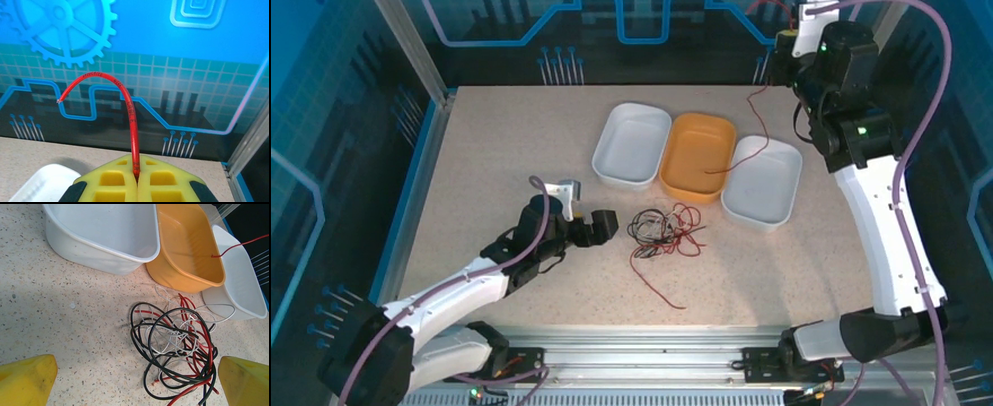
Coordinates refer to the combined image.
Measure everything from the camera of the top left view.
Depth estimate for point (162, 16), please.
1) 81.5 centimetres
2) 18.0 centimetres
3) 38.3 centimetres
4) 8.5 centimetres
3
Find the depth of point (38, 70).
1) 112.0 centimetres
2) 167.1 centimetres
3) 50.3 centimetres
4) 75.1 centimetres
3
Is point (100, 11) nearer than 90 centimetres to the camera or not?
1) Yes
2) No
1
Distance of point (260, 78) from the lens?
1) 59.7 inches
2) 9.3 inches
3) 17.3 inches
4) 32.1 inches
3
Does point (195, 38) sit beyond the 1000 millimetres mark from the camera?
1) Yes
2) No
2
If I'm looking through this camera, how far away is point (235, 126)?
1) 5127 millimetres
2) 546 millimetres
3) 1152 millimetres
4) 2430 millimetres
2
